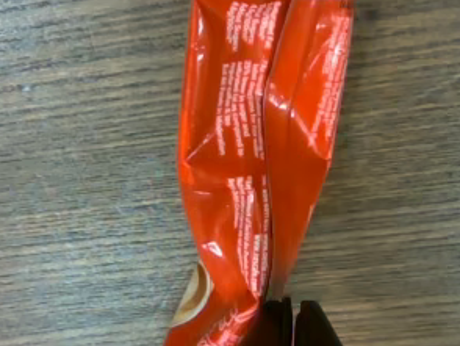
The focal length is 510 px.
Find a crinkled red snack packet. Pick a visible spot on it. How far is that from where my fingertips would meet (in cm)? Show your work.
Where the fingertips would meet: pixel (291, 324), depth ≈ 9.5 cm
Crinkled red snack packet: pixel (271, 16), depth ≈ 8.9 cm
Ahead = object depth - fingertip depth = 8.9 - 9.5 = -0.6 cm
Right of the fingertips ≈ -0.3 cm
Down from the fingertips ≈ -5.6 cm
Straight-line distance = sqrt(ahead^2 + right^2 + down^2) = sqrt((-0.6)^2 + (-0.3)^2 + (-5.6)^2) = 5.6 cm
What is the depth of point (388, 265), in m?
0.116
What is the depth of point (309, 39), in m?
0.090
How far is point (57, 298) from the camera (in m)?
0.120
